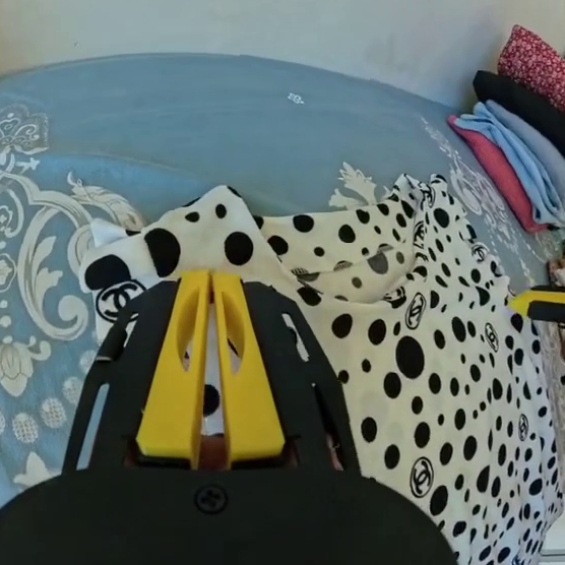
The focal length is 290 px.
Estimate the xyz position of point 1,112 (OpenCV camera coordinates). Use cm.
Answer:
(-37.1, -24.8, 21.6)

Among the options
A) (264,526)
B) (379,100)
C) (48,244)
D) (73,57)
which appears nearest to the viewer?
(264,526)

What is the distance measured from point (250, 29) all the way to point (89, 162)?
0.43 meters

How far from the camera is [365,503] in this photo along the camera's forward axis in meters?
0.05

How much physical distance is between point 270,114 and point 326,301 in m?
0.30

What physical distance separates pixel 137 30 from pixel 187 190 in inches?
14.56

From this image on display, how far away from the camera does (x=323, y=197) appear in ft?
1.16

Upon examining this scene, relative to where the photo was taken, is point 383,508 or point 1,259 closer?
point 383,508

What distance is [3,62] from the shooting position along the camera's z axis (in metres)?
0.22

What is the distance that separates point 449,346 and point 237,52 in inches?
24.41

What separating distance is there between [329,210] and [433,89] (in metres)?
0.85

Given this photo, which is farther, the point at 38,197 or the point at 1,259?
the point at 38,197

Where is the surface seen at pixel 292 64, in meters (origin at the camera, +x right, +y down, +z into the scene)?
(0.047, -0.461, 0.510)

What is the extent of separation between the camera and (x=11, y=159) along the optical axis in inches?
7.92

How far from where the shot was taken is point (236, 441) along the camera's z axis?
6.2 cm

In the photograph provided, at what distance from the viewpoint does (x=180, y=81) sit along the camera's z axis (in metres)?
0.35

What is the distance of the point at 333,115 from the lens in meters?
0.46

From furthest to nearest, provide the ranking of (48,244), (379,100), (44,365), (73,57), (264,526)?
(379,100) → (73,57) → (48,244) → (44,365) → (264,526)

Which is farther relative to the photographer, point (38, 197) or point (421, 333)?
point (421, 333)

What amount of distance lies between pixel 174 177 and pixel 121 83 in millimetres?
217

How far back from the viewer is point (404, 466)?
0.25 meters

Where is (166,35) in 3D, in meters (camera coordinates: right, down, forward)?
(-0.177, -0.447, 0.362)

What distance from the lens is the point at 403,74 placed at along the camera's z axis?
686 mm
